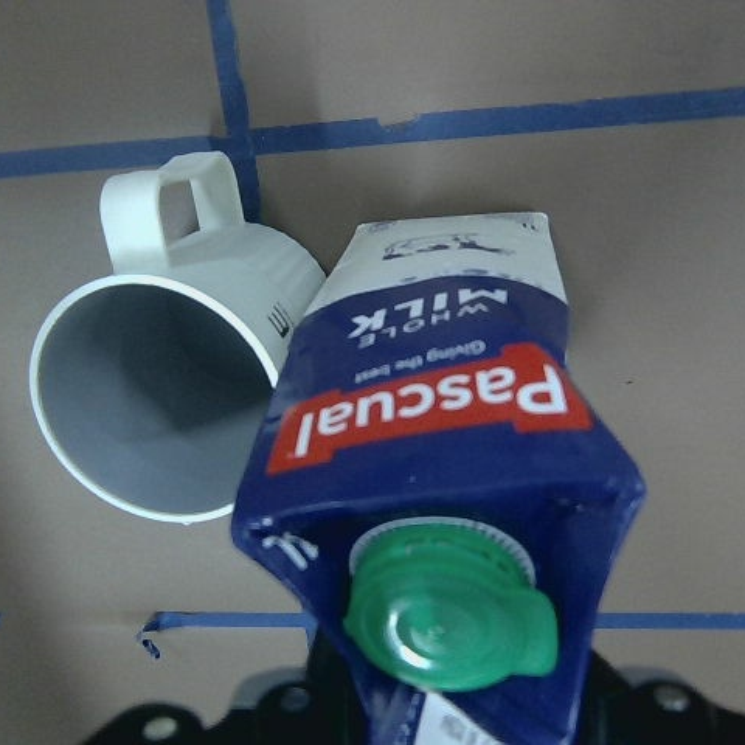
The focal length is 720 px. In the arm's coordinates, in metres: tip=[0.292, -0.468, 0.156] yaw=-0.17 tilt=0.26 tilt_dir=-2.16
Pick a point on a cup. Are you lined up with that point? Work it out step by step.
Cup: pixel (157, 360)
Where the gripper would land: (451, 377)
Error right in the image ≈ -0.116 m
Error up in the image ≈ 0.018 m
Image right, in the arm's axes = (cos(yaw), sin(yaw)) = (cos(-0.17), sin(-0.17)) = (0.986, -0.169)
Image up, in the arm's axes = (-sin(yaw), cos(yaw)) = (0.169, 0.986)
Move = error right · image right + error up · image up = -0.116 · (0.986, -0.169) + 0.018 · (0.169, 0.986) = (-0.111, 0.037) m
Target = tip + move = (0.292, -0.468) + (-0.111, 0.037) = (0.181, -0.431) m
Length of the move = √((-0.111)² + 0.037²) = 0.117 m
Lined up (within 0.02 m)? 0.117 ≥ 0.02, so no
